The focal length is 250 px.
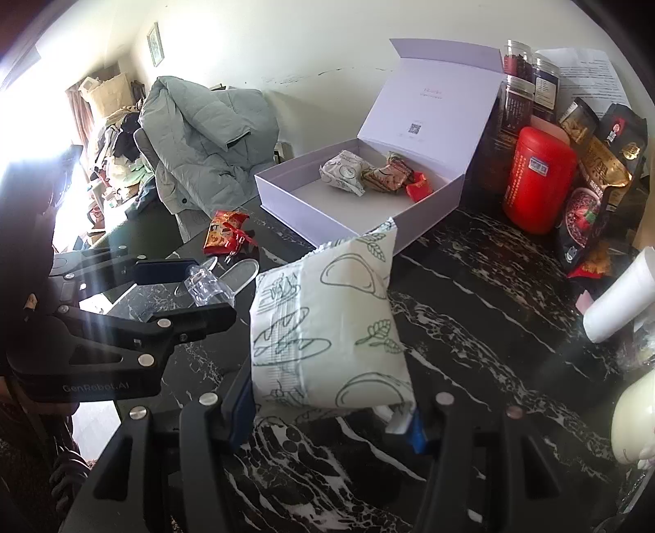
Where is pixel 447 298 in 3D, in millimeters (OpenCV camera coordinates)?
(127, 15, 240)

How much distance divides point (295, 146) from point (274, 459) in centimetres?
97.5

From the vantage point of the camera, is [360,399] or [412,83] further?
[412,83]

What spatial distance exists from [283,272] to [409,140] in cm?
37.2

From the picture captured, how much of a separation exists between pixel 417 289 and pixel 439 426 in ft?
0.65

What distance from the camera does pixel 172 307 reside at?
0.27 metres

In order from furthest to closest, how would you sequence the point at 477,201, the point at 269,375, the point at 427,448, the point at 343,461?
the point at 477,201 → the point at 343,461 → the point at 269,375 → the point at 427,448

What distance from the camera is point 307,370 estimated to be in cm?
8.0

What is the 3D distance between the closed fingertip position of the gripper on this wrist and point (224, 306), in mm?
65

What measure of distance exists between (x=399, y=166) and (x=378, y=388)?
0.35 m

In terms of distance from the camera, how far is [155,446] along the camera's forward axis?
5.6cm

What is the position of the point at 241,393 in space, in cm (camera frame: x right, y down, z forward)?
(-3.0, 3.9, 8.1)

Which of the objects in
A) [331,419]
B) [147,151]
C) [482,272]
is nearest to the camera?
[331,419]

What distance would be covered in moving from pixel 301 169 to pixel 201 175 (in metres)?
0.46

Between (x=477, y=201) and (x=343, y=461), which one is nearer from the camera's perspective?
(x=343, y=461)

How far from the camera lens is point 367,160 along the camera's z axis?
0.44 metres

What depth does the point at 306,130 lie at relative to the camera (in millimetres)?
774

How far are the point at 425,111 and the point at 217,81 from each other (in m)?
1.14

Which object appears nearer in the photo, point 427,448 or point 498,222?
point 427,448

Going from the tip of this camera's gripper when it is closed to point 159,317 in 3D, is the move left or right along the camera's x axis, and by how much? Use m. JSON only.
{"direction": "left", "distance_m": 0.086}

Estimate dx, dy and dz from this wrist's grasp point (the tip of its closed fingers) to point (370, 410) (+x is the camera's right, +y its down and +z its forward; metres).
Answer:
(0.035, 0.064, 0.051)

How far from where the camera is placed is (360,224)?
1.066 feet

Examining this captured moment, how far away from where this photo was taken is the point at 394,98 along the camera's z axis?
36.3cm

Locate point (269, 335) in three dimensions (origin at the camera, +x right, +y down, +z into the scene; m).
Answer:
(-0.021, 0.019, 0.092)

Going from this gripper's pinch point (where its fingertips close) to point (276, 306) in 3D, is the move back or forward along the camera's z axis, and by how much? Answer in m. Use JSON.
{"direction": "back", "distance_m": 0.031}

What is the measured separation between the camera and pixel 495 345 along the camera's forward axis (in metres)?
0.20

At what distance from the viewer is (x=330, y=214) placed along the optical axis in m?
0.35
